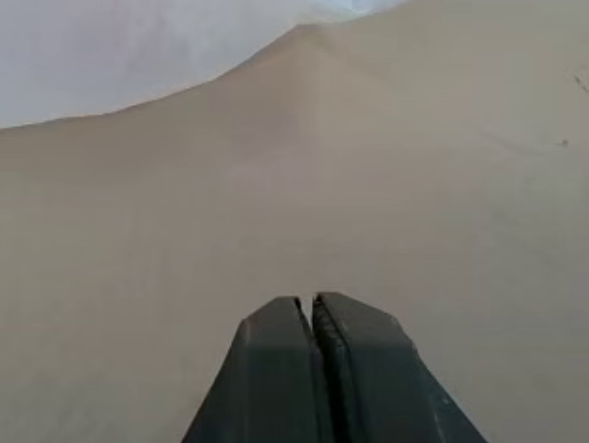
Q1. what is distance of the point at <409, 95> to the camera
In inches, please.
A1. 7.1 inches.

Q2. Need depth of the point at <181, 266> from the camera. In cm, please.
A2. 13.9 centimetres.

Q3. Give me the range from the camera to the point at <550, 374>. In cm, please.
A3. 12.2 centimetres.

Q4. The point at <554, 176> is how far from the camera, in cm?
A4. 16.2 centimetres.

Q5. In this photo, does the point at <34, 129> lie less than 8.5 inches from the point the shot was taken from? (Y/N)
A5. Y.

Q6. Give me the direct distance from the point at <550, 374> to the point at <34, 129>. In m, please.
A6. 0.116 metres.

